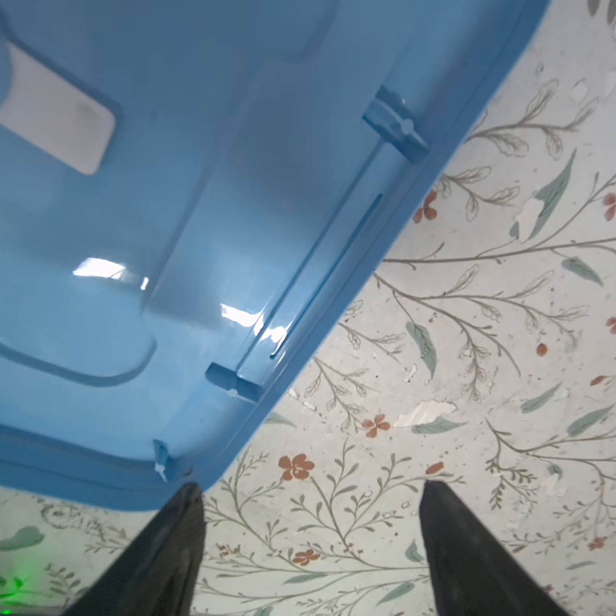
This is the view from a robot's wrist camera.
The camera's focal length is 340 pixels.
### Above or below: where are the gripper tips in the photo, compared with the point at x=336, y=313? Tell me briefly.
The gripper tips appear below the point at x=336, y=313 in the photo.

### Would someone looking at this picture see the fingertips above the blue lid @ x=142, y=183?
No.

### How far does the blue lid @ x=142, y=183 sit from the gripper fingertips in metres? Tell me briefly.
0.100 metres from the fingertips.

